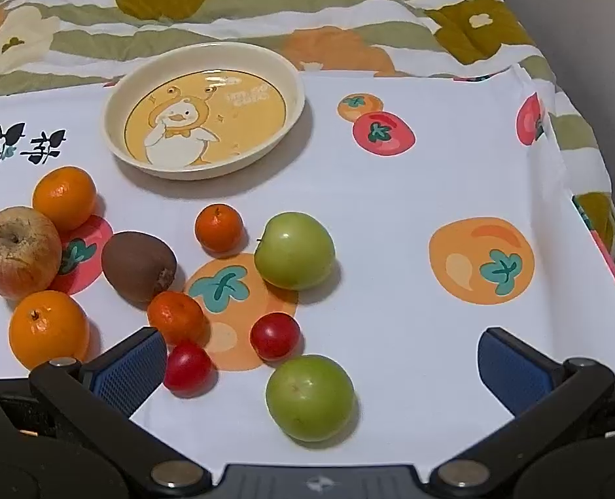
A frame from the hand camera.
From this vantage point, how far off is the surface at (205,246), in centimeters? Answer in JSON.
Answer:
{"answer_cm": 37.2}
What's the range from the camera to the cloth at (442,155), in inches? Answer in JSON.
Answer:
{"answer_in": 17.3}
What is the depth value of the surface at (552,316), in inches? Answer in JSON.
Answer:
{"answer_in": 12.8}
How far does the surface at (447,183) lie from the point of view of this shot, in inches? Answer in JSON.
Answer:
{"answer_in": 16.5}
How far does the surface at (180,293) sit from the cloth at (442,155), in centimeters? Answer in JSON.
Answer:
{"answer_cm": 26.9}
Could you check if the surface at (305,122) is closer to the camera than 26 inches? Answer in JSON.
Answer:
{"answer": true}
